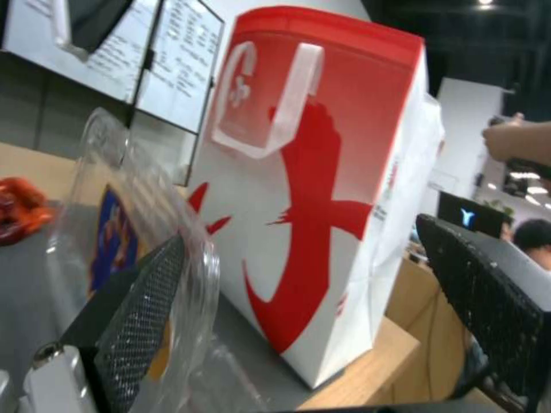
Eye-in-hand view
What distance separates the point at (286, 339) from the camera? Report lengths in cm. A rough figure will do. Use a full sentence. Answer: Along the camera's viewing axis, the point at (286, 339) is 31 cm out.
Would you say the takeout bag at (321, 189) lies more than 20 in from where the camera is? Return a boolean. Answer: false
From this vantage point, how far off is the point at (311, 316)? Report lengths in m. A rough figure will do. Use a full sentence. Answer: The estimated depth of the point at (311, 316) from the camera is 0.29 m.
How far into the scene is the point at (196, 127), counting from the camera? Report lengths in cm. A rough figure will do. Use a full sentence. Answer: The z-distance from the camera to the point at (196, 127) is 277 cm.
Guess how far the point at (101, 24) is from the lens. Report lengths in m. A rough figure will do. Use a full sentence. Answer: The point at (101, 24) has a depth from the camera of 0.85 m.
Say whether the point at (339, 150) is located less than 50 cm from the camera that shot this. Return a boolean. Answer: true
